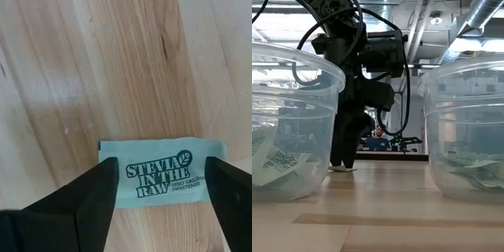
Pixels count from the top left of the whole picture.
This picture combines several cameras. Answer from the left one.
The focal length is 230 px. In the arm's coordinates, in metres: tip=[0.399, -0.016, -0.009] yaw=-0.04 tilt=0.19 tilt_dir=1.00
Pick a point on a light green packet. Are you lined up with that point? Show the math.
Light green packet: at (161, 172)
Going straight down, the gripper lands at: (162, 167)
Gap right in the image ≈ -0.001 m
Gap up in the image ≈ -0.002 m
Image right, in the arm's axes = (cos(yaw), sin(yaw)) = (cos(-0.04), sin(-0.04)) = (0.999, -0.040)
Image up, in the arm's axes = (-sin(yaw), cos(yaw)) = (0.040, 0.999)
Move = gap right × image right + gap up × image up = -0.001 × (0.999, -0.040) + (-0.002) × (0.040, 0.999) = (-0.001, -0.002) m
Target = tip + move = (0.399, -0.016) + (-0.001, -0.002) = (0.398, -0.018) m
Length of the move = √((-0.001)² + (-0.002)²) = 0.002 m
Lined up (within 0.02 m)? 0.002 < 0.02, so yes
